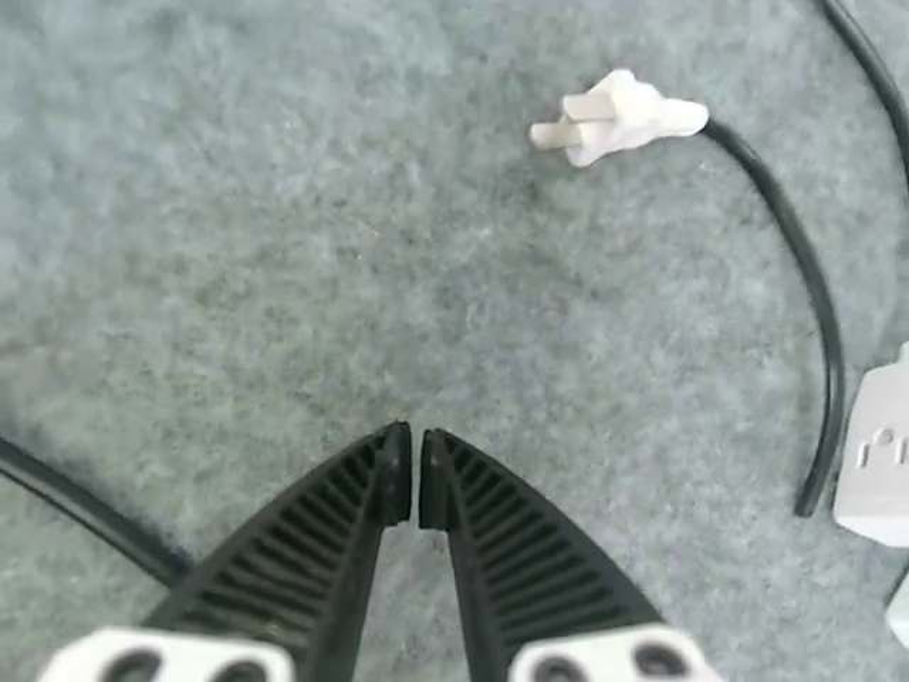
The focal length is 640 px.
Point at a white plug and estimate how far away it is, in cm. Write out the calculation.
Pixel: (622, 112)
Edges: (530, 138), (668, 98)
Size in pixels = √((668 − 530)² + (138 − 98)²) = 144 px
Actual size ≈ 3.5 cm
Distance = focal length × actual size ÷ size in pixels = 640 × 3.5 ÷ 144 = 15.6 cm
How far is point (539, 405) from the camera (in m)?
0.159
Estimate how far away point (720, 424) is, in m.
0.177
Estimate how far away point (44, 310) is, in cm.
12.6
